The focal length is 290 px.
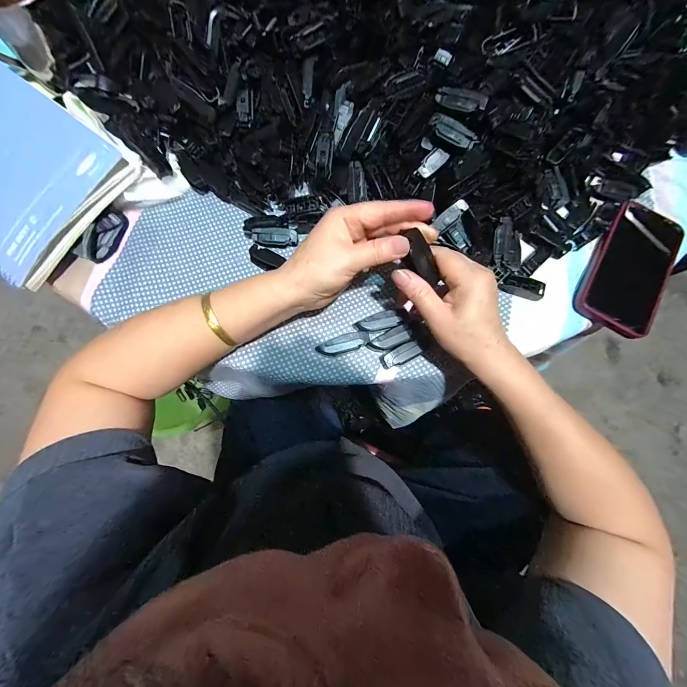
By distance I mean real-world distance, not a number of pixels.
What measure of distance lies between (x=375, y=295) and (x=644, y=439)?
1364 millimetres

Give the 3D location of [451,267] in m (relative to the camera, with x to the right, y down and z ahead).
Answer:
(0.086, -0.061, 0.236)

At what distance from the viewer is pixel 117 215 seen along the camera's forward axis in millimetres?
323

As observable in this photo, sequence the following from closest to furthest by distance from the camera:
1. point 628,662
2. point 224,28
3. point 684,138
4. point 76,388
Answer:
point 628,662
point 76,388
point 224,28
point 684,138

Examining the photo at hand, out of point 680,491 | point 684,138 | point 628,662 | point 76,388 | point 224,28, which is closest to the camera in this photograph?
point 628,662

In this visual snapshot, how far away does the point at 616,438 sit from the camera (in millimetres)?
1071

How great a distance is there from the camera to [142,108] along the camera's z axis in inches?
12.58

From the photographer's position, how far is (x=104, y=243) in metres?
0.324

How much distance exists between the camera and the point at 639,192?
35.1 cm

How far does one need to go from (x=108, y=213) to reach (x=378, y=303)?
12.03 inches

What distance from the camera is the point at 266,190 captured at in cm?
32.3

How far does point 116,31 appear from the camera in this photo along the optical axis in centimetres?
30.6

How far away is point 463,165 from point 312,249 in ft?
0.624

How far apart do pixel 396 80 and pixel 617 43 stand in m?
0.275

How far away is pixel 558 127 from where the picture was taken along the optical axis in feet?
1.071

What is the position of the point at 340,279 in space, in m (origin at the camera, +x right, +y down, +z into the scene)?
(-0.002, -0.051, 0.232)

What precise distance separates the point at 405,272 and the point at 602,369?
1278 millimetres

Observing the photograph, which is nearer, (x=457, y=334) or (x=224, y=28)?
(x=457, y=334)

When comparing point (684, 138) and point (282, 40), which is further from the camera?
point (684, 138)

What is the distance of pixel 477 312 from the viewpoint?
22.7 cm

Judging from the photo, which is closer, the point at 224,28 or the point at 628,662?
the point at 628,662

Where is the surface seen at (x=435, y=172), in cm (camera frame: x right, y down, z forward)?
(9.6, -17.9, 30.9)

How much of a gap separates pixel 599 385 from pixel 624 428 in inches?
6.72
